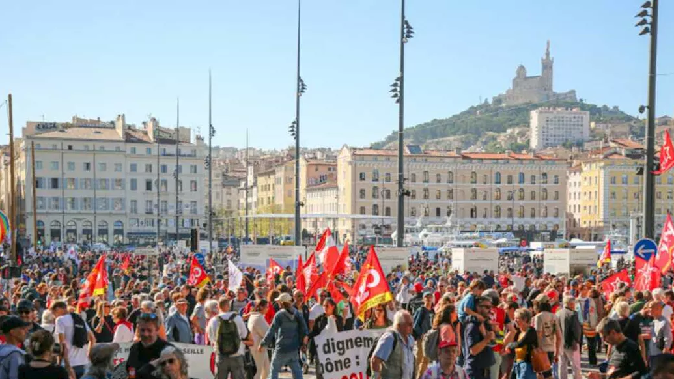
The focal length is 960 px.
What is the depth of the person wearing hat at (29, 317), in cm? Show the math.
Endpoints: (21, 299), (34, 331)
True size ~ 34.8 cm
Apparent size = sqrt((34 - 21)**2 + (331 - 299)**2) = 35 px
Distance from the camera = focal length * true size / apparent size = 960 * 34.8 / 35 = 954.5 cm
